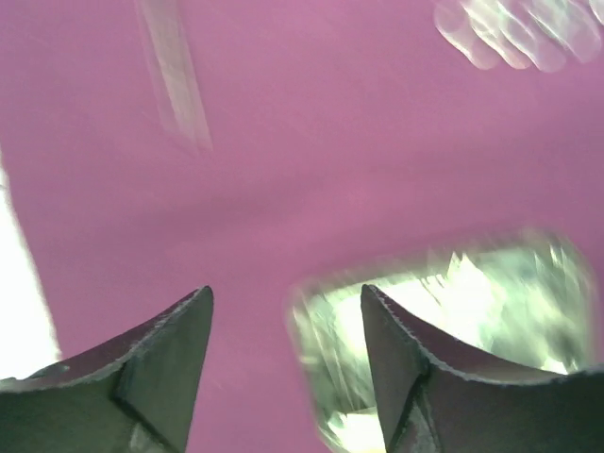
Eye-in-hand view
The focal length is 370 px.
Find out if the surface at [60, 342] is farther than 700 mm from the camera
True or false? false
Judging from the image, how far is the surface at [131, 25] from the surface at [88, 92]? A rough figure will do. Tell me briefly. About 61 mm apart.
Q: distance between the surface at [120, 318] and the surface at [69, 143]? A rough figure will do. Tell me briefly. Looks like 149 mm.
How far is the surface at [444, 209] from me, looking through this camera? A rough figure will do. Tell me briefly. Somewhere near 299 mm.
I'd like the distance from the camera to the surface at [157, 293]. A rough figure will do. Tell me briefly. Close to 310 mm.
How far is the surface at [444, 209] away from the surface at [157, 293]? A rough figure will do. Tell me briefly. About 249 mm.
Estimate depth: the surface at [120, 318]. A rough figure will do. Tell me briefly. About 314 mm.
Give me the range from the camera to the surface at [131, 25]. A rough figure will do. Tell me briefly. I'd say 276 mm.
